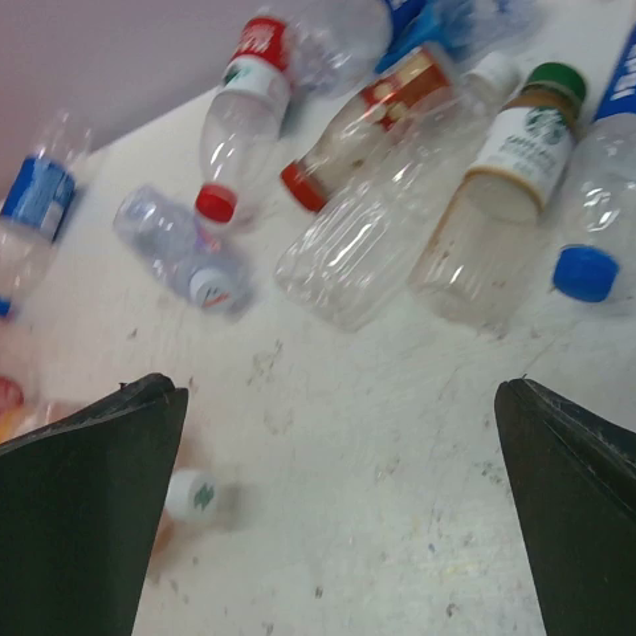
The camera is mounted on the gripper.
(1) If the green cap @ x=554, y=76 switched sides relative to the gripper, would it end up on the camera's left?
Solution: yes
(2) If a printer prints this photo starting from its bottom edge, which of the red cap @ x=215, y=204 or the green cap @ x=554, y=76 gets printed first?
Solution: the red cap
(3) Which of the green cap @ x=554, y=76 or the red cap @ x=215, y=204 could be slid left, as the camera sees it, without getting any closer to the other?
Solution: the red cap
(4) Sharing only one half of the picture, right or left, which half would mostly leave out the red cap @ x=215, y=204?
Solution: right
